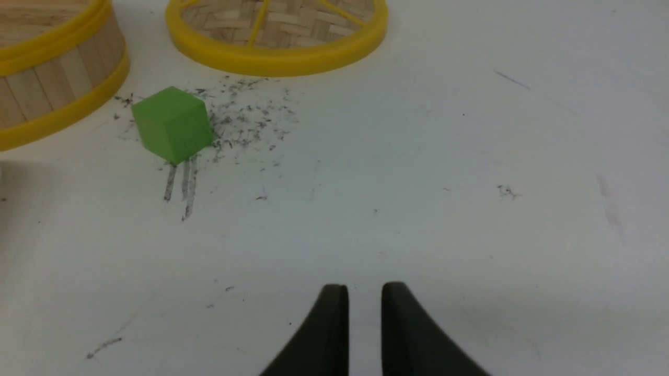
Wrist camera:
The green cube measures 1.7 inches across.
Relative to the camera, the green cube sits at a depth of 10.7 inches.
